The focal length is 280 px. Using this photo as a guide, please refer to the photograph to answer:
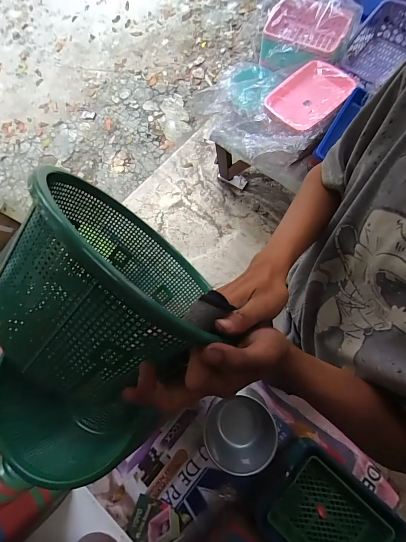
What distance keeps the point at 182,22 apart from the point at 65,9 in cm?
84.9

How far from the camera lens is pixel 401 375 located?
0.948 feet

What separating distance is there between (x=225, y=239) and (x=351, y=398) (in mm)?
1273

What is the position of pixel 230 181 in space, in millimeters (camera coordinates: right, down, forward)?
(160, -516, 1626)

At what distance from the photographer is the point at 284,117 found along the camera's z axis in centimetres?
100.5

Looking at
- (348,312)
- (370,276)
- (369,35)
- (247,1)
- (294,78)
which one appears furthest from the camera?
(247,1)

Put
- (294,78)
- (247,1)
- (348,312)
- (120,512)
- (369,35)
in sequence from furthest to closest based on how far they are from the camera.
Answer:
(247,1) > (369,35) > (294,78) > (120,512) > (348,312)

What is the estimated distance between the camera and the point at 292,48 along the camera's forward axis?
3.351 feet

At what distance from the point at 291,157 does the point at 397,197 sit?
2.740 feet

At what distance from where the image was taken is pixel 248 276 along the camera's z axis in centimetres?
32.5

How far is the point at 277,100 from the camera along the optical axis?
1037 mm

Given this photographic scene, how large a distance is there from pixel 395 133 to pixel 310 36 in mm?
1104

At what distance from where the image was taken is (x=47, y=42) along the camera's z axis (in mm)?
1993

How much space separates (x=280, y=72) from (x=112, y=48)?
1.52m

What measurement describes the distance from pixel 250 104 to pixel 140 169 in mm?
868

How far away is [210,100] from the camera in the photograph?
1.10 m

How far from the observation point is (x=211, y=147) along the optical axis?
5.663 feet

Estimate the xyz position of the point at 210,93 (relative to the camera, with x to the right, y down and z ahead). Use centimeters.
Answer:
(3.0, -68.2, 107.6)

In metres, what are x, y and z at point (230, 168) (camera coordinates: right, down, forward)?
(0.143, -0.540, 1.477)

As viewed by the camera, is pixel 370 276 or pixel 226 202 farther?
pixel 226 202

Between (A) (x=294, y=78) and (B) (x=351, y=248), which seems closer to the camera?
(B) (x=351, y=248)

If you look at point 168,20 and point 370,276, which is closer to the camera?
point 370,276

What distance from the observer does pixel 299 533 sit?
0.81m
